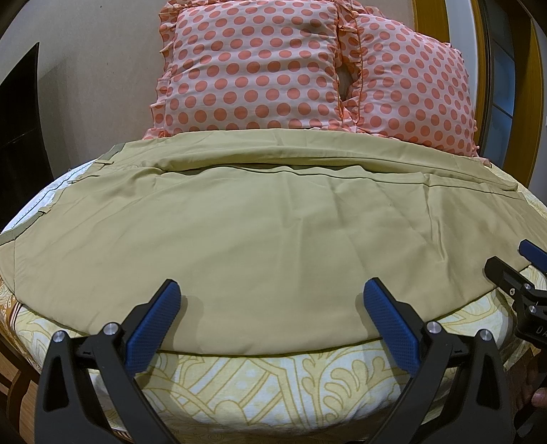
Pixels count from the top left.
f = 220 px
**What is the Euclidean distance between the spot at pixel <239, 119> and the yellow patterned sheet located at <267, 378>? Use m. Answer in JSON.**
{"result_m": 0.457}

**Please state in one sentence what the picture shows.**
The picture shows a bed with a plain olive-beige cover over patterned bedding and spotted pillows at the far end, with parts of a gripper in the foreground.

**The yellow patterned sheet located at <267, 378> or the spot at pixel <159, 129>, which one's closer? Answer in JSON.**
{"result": "yellow patterned sheet located at <267, 378>"}

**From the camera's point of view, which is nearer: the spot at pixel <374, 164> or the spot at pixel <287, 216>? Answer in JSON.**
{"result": "spot at pixel <287, 216>"}

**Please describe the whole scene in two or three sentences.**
A plain olive-beige cover is spread across a bed, with cream and yellow patterned fabric visible beneath its near edge. Pillows with reddish-pink spots on a pale background stand at the far end, in front of a grey wall. Dark gripper parts with blue pads extend into view from the bottom and the right.

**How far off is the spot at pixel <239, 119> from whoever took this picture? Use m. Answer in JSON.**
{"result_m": 0.428}

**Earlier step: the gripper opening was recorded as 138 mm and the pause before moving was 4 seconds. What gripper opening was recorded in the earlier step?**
The recorded gripper opening was 138 mm.

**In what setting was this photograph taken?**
At a bed, indoors.

